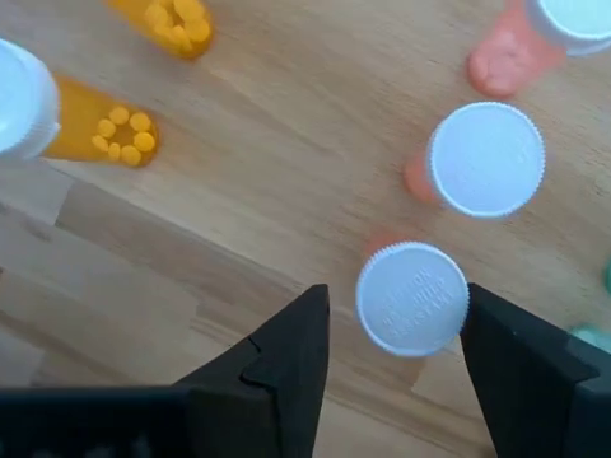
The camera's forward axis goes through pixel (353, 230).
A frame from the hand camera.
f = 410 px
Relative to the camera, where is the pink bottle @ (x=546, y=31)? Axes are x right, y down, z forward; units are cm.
[4.2, -4.5, 9.3]
